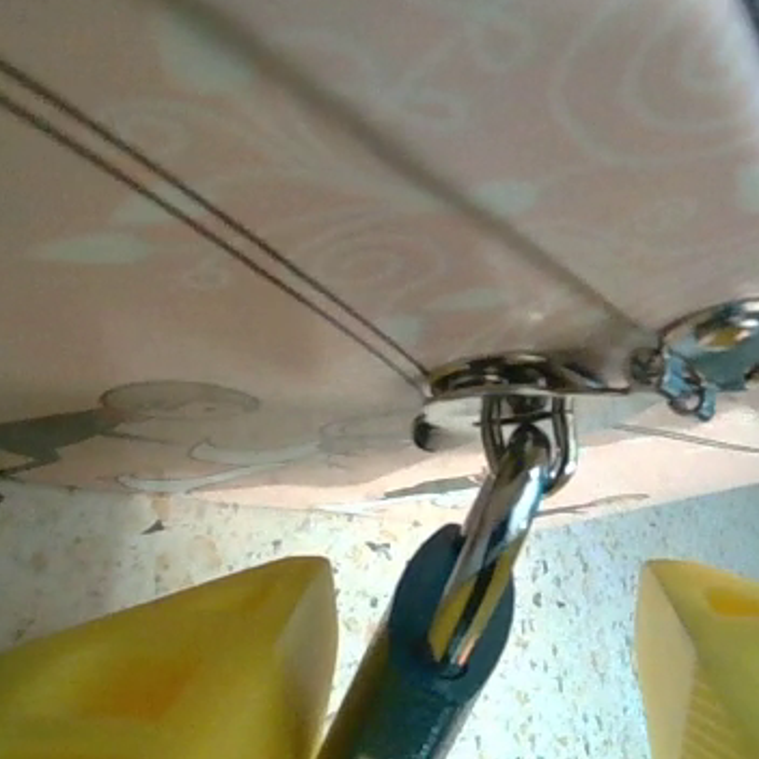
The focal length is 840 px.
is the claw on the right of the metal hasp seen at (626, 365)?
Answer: No.
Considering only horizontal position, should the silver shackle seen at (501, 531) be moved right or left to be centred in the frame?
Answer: Left.
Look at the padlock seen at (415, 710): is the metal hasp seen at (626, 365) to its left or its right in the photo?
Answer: Right.
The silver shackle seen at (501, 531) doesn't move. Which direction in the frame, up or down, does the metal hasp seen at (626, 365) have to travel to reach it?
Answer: Down.
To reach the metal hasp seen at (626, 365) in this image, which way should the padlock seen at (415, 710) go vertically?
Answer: Up.
